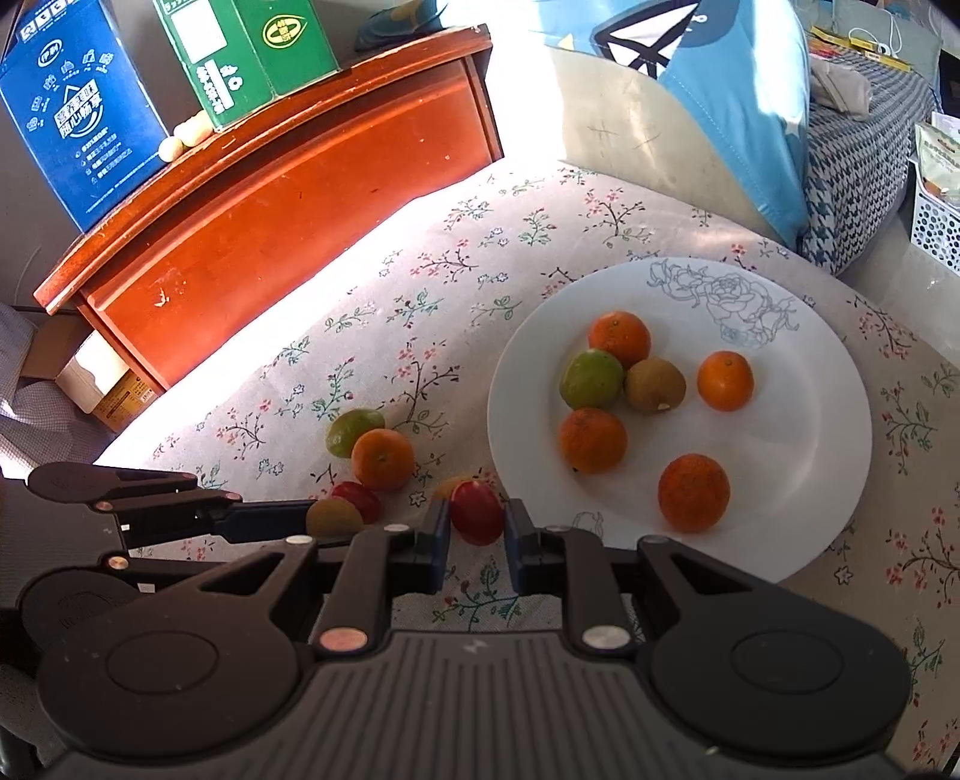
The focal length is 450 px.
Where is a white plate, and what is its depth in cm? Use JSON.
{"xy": [795, 453], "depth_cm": 17.1}
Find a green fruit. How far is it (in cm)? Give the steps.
Pixel: (591, 380)
Edge pixels: (566, 370), (619, 393)
Span in the image = √((619 − 566)² + (393 − 370)²) = 58 px
True span ≈ 2.8 cm
Distance from the camera = focal length × true span / span in the image = 450 × 2.8 / 58 = 21.7 cm
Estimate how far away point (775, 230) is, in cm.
25.5
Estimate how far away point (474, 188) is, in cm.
40.7
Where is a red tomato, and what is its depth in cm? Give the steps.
Pixel: (474, 504)
Edge pixels: (472, 480), (481, 546)
Span in the image = √((481 − 472)² + (546 − 480)²) = 67 px
True span ≈ 2.1 cm
Distance from the camera = focal length × true span / span in the image = 450 × 2.1 / 67 = 14.1 cm
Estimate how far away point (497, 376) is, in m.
0.238
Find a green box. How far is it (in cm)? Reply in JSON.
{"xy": [245, 55], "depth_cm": 23.3}
